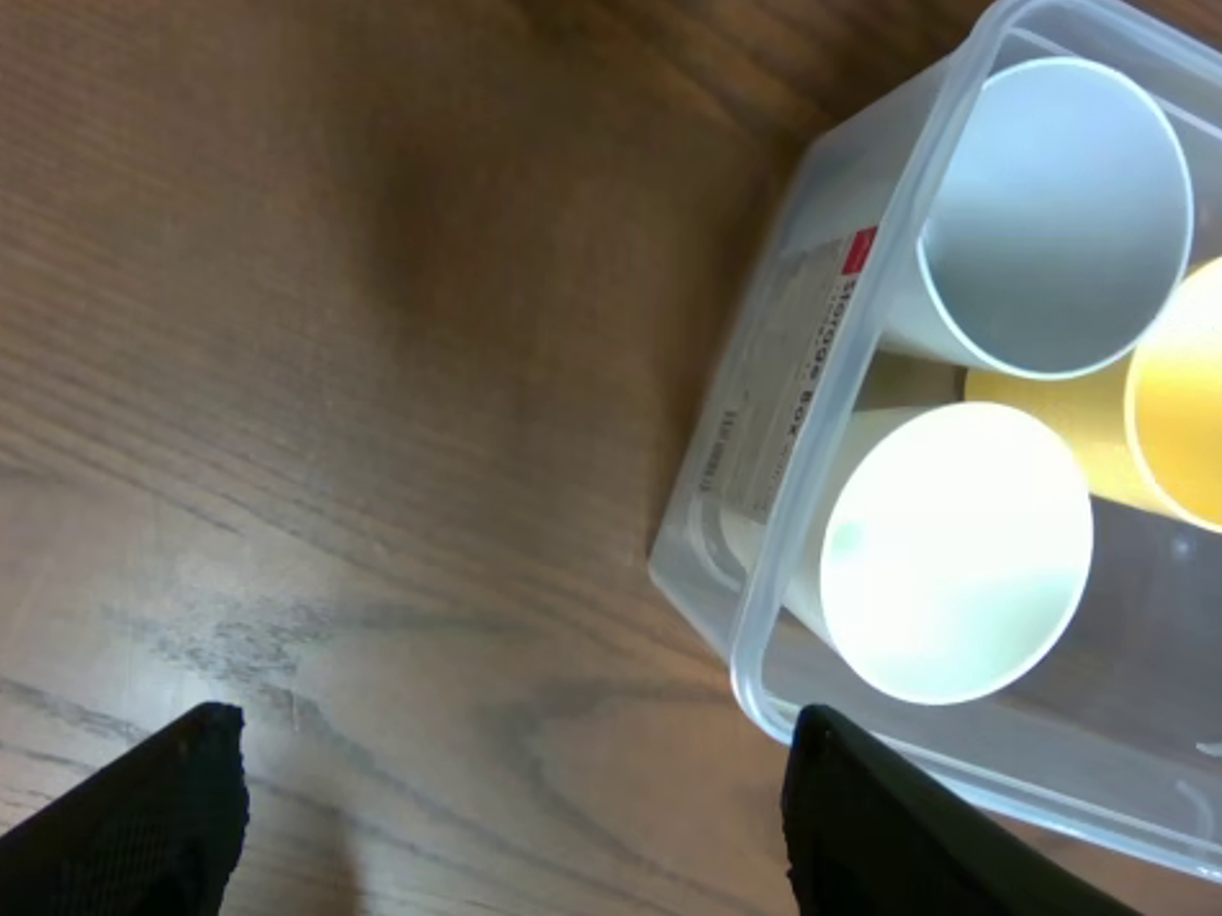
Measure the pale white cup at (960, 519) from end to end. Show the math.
Actual size ≈ 7.7 cm
Edges: (894, 697), (1002, 408)
Size in the image = sqrt((1002 - 894)^2 + (697 - 408)^2) = 309 px
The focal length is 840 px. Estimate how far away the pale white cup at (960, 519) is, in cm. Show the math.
Depth = focal length * actual size / size in the image = 840 * 7.7 / 309 = 20.9 cm
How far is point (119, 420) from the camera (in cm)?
25.4
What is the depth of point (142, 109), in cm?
24.5
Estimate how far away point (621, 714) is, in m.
0.293
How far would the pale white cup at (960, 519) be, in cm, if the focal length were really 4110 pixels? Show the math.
Depth = focal length * actual size / size in the image = 4110 * 7.7 / 309 = 102.4 cm
